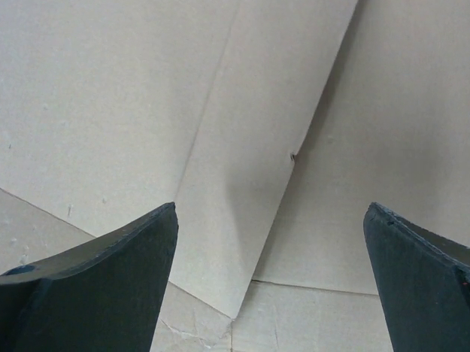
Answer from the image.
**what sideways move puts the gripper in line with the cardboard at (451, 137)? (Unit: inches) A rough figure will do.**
4 in right

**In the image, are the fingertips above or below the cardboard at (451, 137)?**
Below

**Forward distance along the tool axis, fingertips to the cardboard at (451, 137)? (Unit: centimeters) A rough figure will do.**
About 4 cm

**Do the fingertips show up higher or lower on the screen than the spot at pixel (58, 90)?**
Lower

